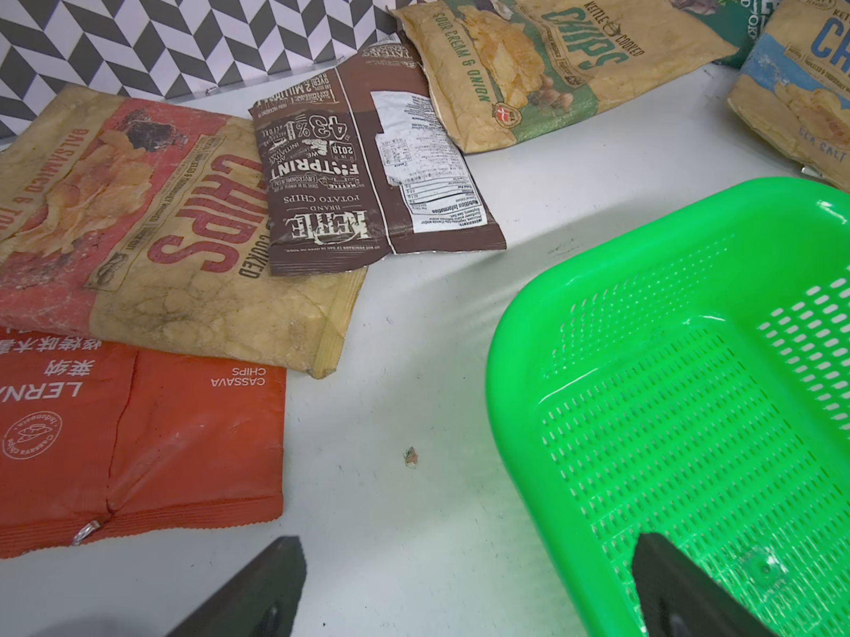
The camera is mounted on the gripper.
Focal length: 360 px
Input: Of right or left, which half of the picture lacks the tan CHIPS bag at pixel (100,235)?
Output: right
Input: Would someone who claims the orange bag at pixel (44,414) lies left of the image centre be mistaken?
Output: no
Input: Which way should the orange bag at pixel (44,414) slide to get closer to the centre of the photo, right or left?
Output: right
